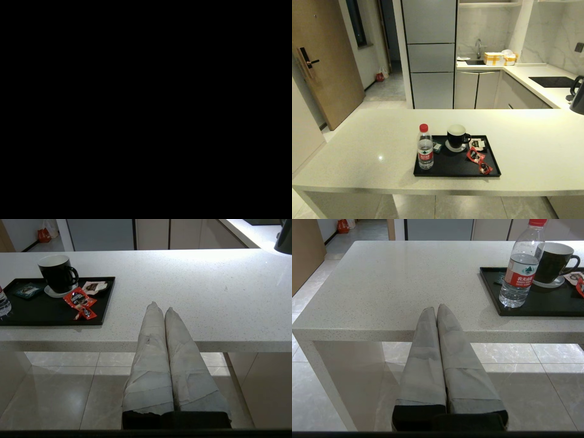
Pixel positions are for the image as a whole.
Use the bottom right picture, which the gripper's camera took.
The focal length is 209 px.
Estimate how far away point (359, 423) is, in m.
0.893
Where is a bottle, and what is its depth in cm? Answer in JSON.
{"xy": [520, 264], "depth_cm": 46.9}
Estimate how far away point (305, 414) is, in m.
1.225
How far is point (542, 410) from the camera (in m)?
1.230
